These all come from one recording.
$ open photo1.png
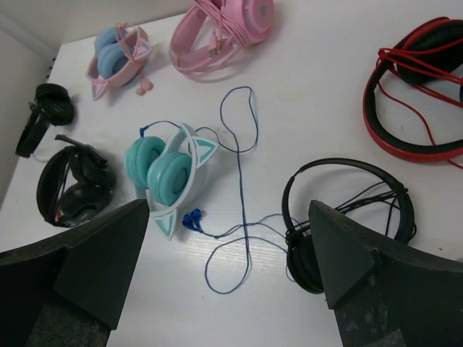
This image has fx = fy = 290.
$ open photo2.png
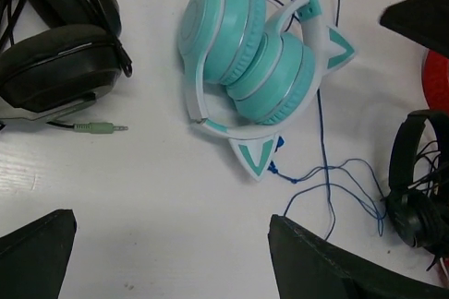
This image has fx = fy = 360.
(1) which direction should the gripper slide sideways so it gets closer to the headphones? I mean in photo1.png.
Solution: left
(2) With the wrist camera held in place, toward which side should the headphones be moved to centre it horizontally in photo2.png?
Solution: left
